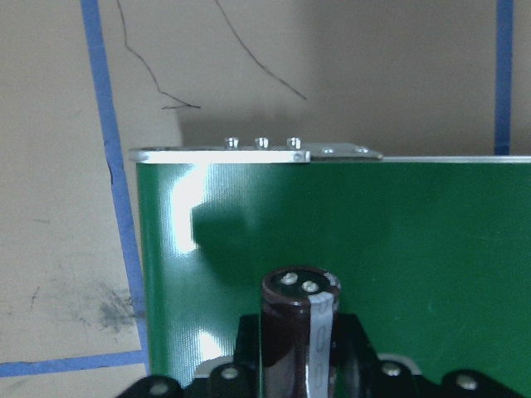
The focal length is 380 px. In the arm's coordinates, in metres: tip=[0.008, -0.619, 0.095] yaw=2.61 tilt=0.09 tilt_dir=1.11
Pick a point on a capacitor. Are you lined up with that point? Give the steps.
Capacitor: pixel (300, 332)
Spot straight below the gripper: (297, 338)
Error right in the image ≈ -0.001 m
Error up in the image ≈ 0.016 m
Image right, in the arm's axes = (cos(yaw), sin(yaw)) = (cos(2.61), sin(2.61)) = (-0.862, 0.507)
Image up, in the arm's axes = (-sin(yaw), cos(yaw)) = (-0.507, -0.862)
Move = error right * image right + error up * image up = -0.001 * (-0.862, 0.507) + 0.016 * (-0.507, -0.862) = (-0.007, -0.014) m
Goal = tip + move = (0.008, -0.619) + (-0.007, -0.014) = (0.001, -0.633) m
Length of the move = sqrt((-0.007)^2 + (-0.014)^2) = 0.016 m
Lined up (within 0.02 m)? 0.016 < 0.02, so yes
